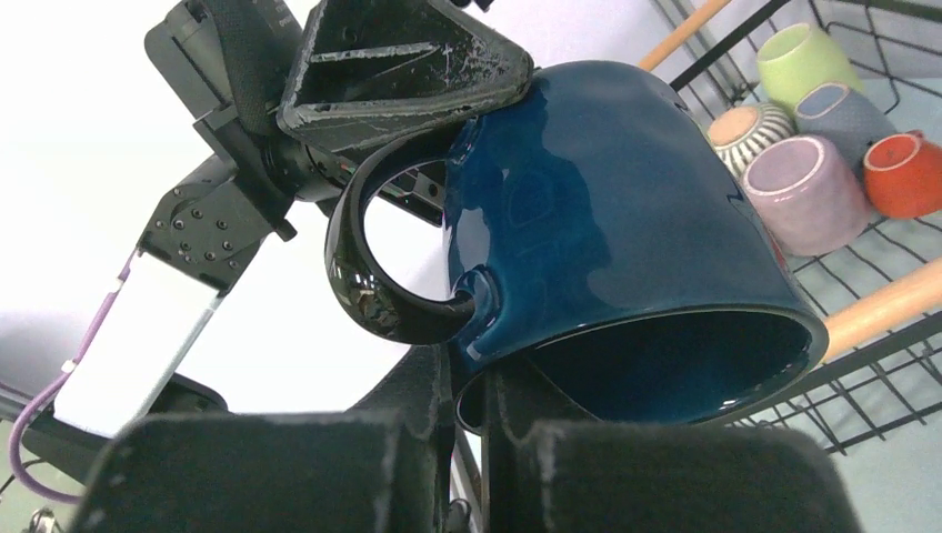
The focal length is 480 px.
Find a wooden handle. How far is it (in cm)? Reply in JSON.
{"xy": [911, 294], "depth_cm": 22.7}
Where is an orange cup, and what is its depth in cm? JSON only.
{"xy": [904, 158], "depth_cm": 39.9}
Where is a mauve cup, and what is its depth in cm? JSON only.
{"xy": [799, 182], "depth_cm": 42.2}
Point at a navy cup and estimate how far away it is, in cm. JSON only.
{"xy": [619, 277], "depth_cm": 9.6}
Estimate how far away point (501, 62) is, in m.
0.126
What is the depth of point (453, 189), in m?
0.131
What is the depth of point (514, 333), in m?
0.098
